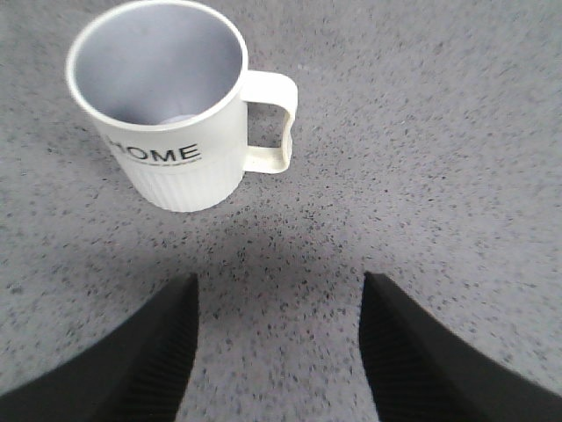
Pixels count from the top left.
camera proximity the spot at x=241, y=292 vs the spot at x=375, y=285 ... The spot at x=375, y=285.
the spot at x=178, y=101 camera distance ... 12 in.
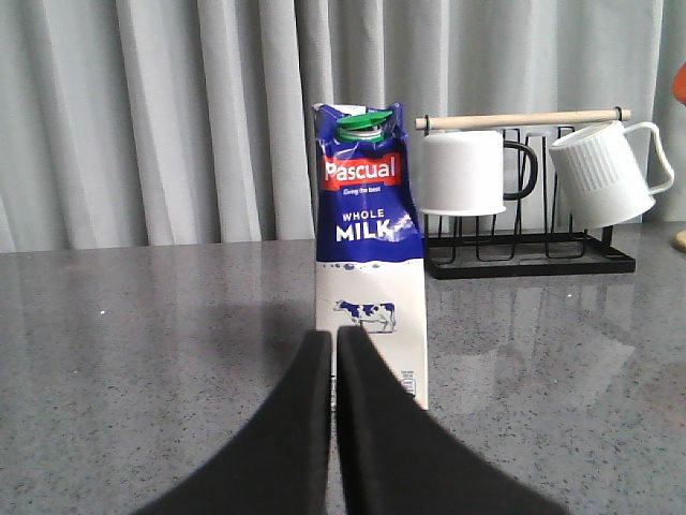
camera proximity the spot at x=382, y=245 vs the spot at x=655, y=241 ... The spot at x=382, y=245.
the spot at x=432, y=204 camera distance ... 23 in.
